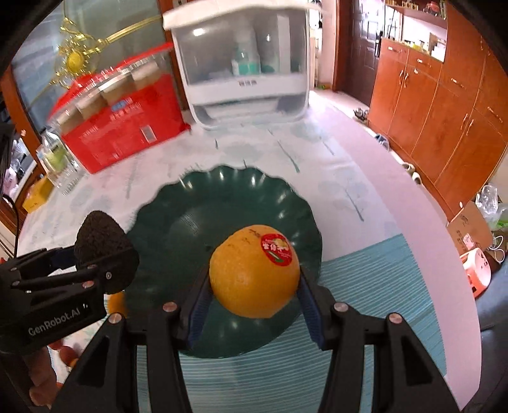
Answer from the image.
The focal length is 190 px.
With the gripper opened to 0.03 metres, will the orange seen at (254, 268) fit between the fingers? Answer yes or no.
No.
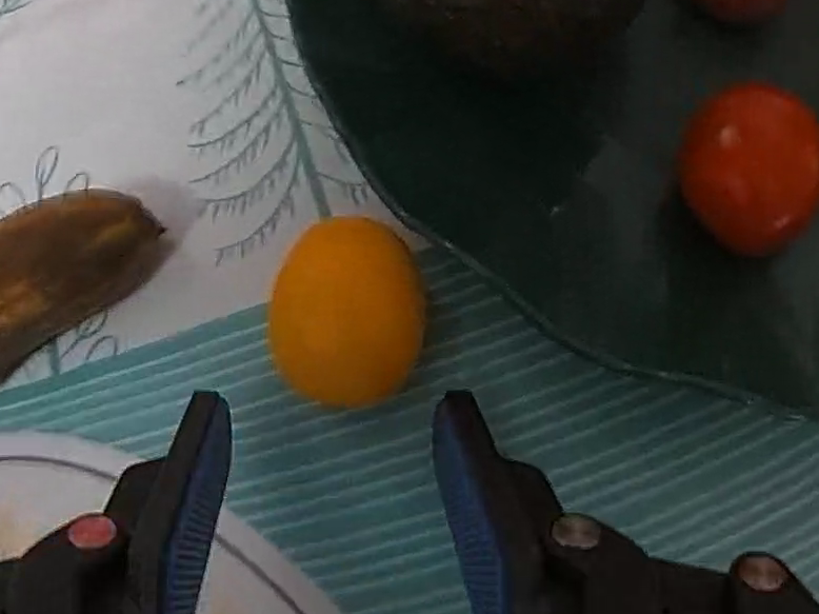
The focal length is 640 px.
With the gripper opened to 0.06 metres, will the smooth orange fruit seen at (348, 308) fit between the fingers? Answer yes or no.
Yes.
